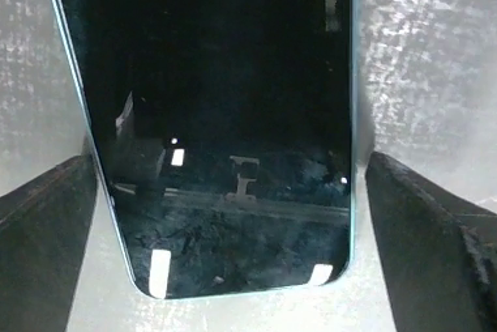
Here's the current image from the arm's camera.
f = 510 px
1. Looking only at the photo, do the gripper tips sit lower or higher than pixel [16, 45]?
lower
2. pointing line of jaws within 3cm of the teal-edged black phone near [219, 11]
no
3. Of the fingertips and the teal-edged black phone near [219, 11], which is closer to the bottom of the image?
the fingertips
